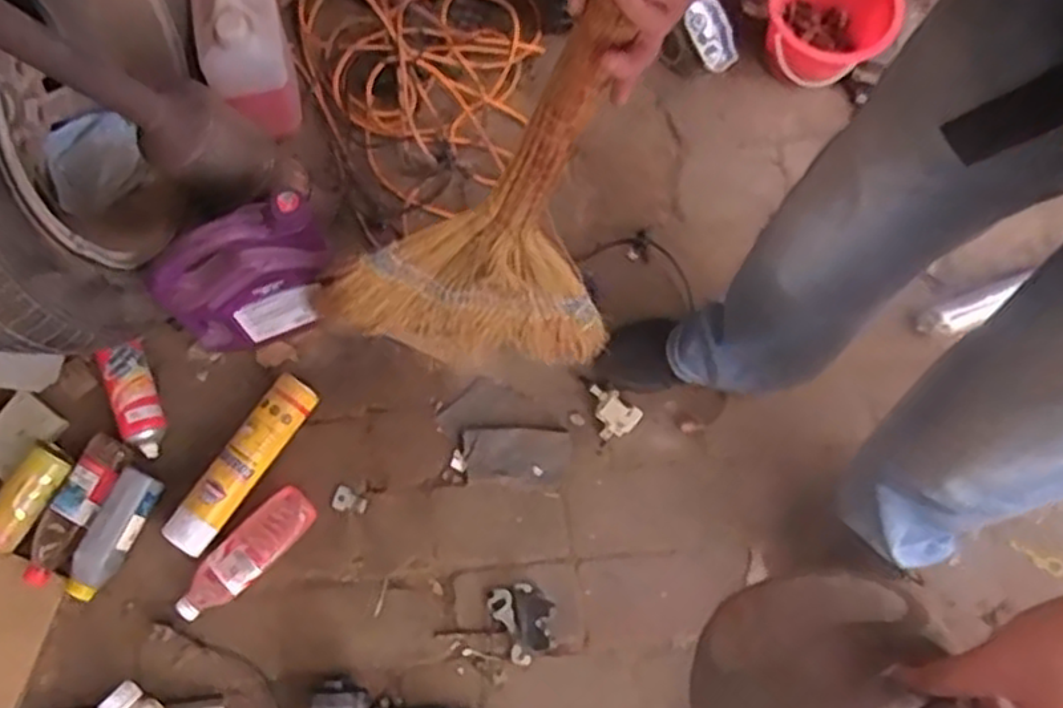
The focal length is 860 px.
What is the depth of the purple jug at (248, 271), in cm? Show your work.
Opposite edges: (155, 302), (327, 238)
Real span ≈ 24.6 cm
Apparent span = √((327 − 155)² + (302 − 238)²) = 184 px
Depth = focal length × real span ÷ apparent span = 860 × 24.6 ÷ 184 = 115.0 cm
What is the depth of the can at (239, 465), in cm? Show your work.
Opposite edges: (304, 383), (176, 548)
Real span ≈ 29.8 cm
Apparent span = √((304 − 176)² + (548 − 383)²) = 209 px
Depth = focal length × real span ÷ apparent span = 860 × 29.8 ÷ 209 = 122.6 cm
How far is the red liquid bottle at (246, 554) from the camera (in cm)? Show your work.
Opposite edges: (180, 616), (306, 496)
Real span ≈ 23.5 cm
Apparent span = √((306 − 180)² + (616 − 496)²) = 174 px
Depth = focal length × real span ÷ apparent span = 860 × 23.5 ÷ 174 = 116.1 cm
